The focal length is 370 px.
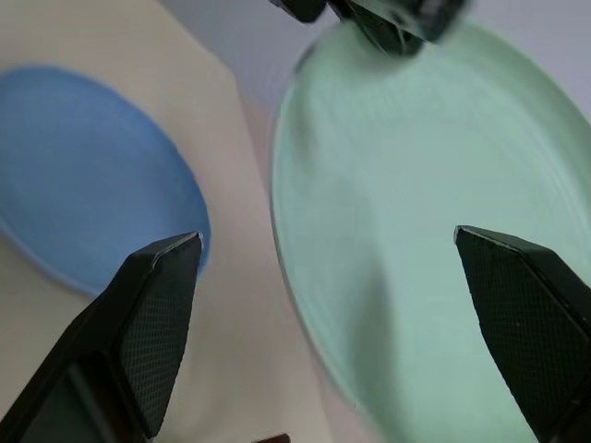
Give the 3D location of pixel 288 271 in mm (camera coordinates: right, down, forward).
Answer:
(-1, 16, 115)

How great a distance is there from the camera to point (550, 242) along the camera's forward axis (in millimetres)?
178

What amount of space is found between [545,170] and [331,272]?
0.143 metres

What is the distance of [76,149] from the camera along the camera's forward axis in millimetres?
282

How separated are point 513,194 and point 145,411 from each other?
185 millimetres

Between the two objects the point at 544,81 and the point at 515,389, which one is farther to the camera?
the point at 544,81

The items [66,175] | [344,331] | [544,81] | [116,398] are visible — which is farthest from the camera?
[66,175]

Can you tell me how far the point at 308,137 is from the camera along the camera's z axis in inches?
5.39

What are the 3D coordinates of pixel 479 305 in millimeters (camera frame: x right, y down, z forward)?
(47, 21, 91)

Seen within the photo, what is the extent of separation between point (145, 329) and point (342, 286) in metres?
0.067

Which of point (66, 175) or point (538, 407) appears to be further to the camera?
point (66, 175)

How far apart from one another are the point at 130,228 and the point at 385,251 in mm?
235

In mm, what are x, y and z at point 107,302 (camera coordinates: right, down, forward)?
(-32, 14, 64)

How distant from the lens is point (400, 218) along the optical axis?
14.3 cm

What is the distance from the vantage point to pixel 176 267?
8.3 cm

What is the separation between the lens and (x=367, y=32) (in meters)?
0.158

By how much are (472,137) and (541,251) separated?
117mm

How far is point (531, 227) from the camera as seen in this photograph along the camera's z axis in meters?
0.177

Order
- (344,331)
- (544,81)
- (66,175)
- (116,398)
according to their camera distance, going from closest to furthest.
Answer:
(116,398), (344,331), (544,81), (66,175)

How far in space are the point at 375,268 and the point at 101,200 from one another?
0.240 metres

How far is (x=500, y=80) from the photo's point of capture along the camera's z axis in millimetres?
184

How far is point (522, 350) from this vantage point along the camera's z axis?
7.4cm

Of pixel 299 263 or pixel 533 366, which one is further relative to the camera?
pixel 299 263
